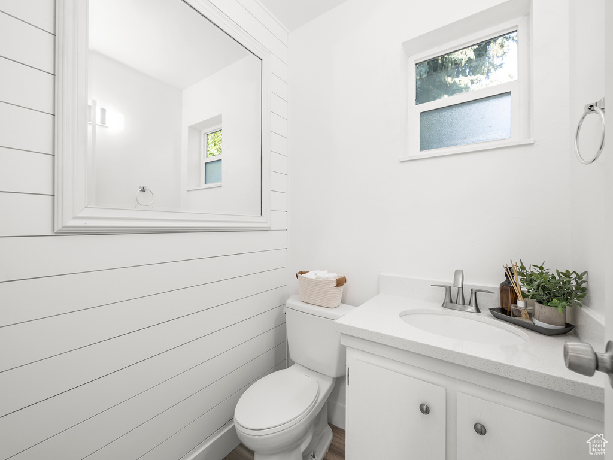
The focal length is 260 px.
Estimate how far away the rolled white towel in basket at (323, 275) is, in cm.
157.5
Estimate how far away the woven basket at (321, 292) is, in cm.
149.0
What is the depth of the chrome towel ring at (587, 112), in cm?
78.6
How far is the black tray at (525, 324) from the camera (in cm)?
97.6
